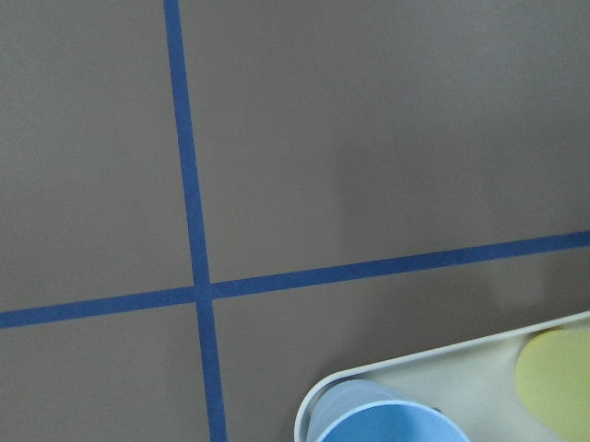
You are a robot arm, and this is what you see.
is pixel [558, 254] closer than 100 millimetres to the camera no
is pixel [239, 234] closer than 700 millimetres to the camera yes
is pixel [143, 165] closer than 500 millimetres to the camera yes
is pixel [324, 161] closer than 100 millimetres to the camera no
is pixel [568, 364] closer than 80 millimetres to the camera no
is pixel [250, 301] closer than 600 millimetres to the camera yes
